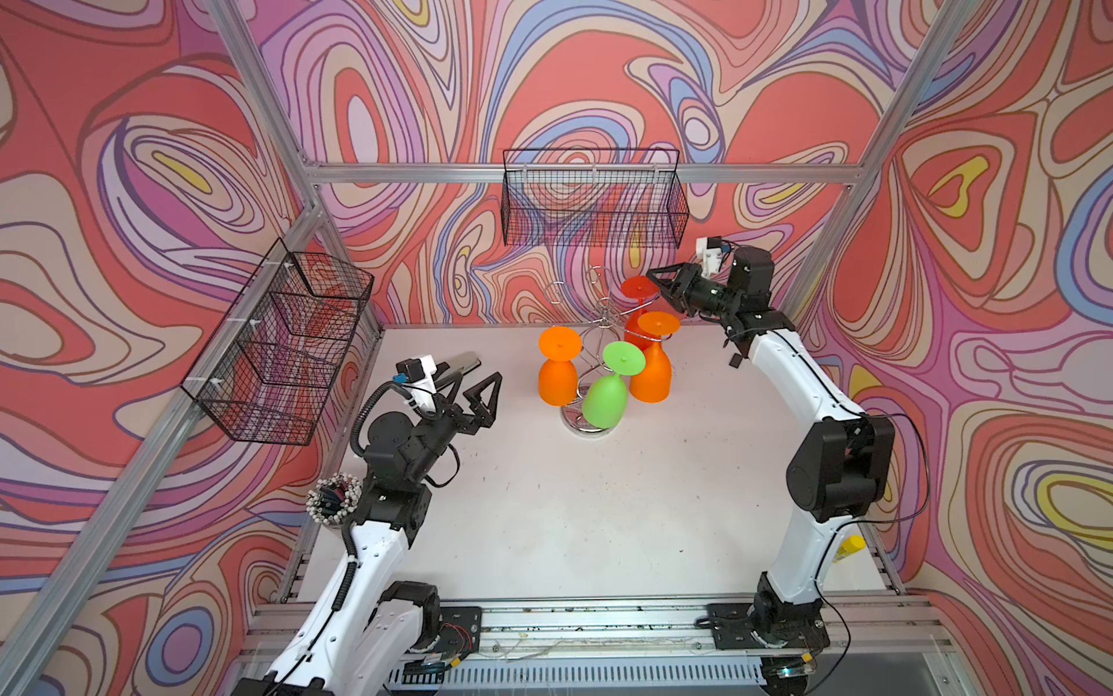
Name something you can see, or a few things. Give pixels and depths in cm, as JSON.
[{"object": "green plastic wine glass", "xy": [603, 406], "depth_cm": 79.4}, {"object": "chrome wire glass rack", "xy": [592, 287], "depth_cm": 119.9}]
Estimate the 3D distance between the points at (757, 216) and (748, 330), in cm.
53.2
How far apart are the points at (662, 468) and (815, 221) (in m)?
0.72
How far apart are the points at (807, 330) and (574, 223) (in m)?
0.71
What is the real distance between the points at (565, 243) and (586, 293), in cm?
16.6
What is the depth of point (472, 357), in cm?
114.1
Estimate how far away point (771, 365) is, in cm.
62.6
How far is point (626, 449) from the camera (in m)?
1.00
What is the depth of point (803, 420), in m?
0.56
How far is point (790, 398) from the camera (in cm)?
58.9
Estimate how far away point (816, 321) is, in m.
1.13
